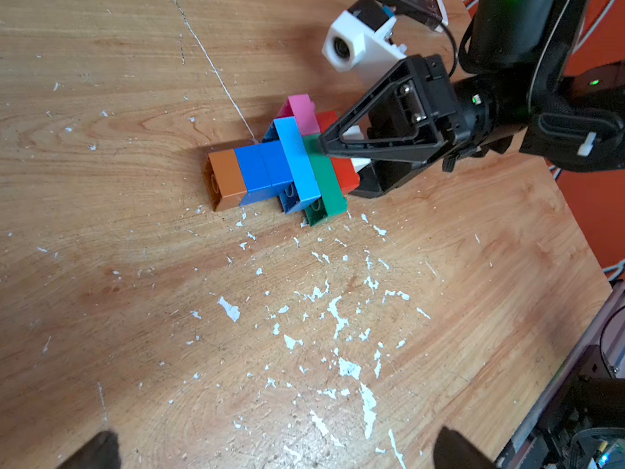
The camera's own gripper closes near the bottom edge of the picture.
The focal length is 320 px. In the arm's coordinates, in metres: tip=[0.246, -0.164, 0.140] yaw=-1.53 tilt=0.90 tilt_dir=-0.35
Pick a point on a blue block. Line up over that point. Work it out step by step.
Blue block: at (285, 162)
Spot straight below the gripper: (187, 414)
Offset right in the picture: about 0.055 m
Offset up in the picture: about 0.171 m
Picture right, in the arm's axes = (cos(yaw), sin(yaw)) = (cos(-1.53), sin(-1.53)) = (0.041, -0.999)
Picture up, in the arm's axes = (-sin(yaw), cos(yaw)) = (0.999, 0.041)
Move = offset right * picture right + offset up * picture up = 0.055 * (0.041, -0.999) + 0.171 * (0.999, 0.041) = (0.173, -0.048) m
Goal = tip + move = (0.246, -0.164) + (0.173, -0.048) = (0.419, -0.212) m
Length of the move = sqrt(0.173^2 + (-0.048)^2) = 0.180 m
Lined up to begin with (within 0.02 m)? 0.180 >= 0.02, so no
